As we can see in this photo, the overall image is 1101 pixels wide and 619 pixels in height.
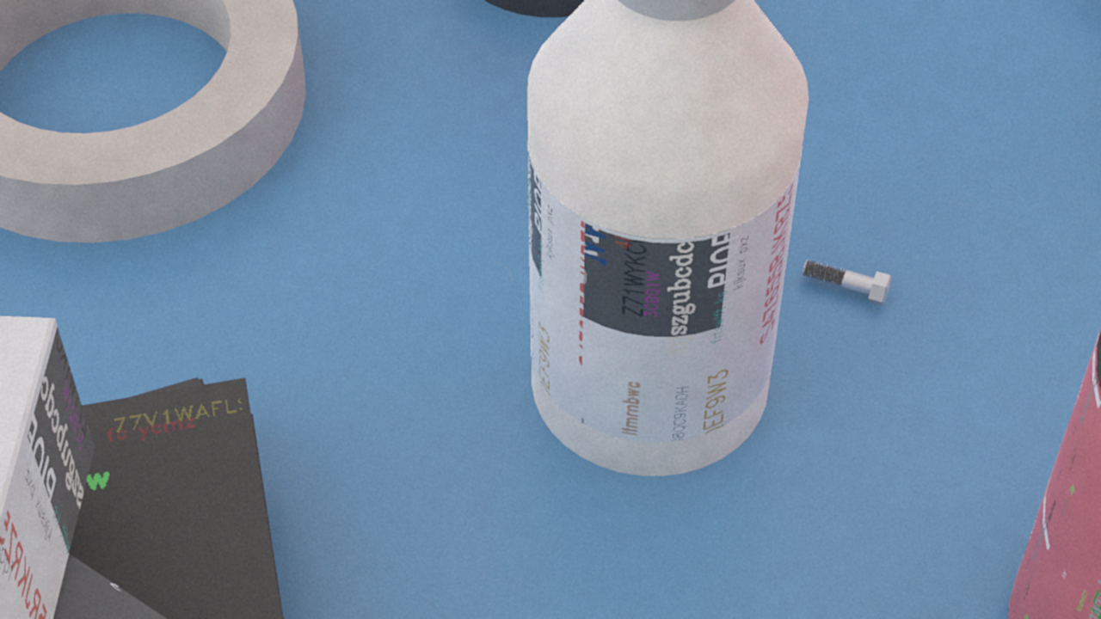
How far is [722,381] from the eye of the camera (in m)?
0.49

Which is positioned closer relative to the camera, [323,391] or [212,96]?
[323,391]

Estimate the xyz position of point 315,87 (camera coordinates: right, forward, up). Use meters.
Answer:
(-0.071, 0.600, 0.067)

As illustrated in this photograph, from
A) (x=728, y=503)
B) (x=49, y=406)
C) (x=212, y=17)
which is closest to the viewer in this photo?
(x=49, y=406)

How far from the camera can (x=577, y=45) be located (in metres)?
0.43

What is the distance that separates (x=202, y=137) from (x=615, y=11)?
0.17 metres

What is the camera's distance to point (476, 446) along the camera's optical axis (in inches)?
20.32

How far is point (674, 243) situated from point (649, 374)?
0.05 meters

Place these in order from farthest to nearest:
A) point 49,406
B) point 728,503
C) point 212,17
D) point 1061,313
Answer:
point 212,17, point 1061,313, point 728,503, point 49,406

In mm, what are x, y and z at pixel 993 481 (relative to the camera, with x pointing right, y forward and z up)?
(113, 509, -44)

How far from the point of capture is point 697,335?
467 mm

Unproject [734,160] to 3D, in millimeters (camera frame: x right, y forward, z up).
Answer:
(39, 428, 32)

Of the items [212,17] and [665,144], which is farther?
[212,17]

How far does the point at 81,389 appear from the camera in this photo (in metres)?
0.53

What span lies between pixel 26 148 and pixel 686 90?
218 mm

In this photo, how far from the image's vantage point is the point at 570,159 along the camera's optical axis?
0.43 m

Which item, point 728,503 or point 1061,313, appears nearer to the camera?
point 728,503

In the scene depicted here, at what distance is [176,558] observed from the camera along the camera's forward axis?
1.487 feet

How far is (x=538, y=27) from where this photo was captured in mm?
617

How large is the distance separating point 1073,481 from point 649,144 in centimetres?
11.4

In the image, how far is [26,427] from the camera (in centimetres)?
39.7

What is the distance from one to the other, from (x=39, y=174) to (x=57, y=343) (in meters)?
0.14

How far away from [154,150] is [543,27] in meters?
0.13
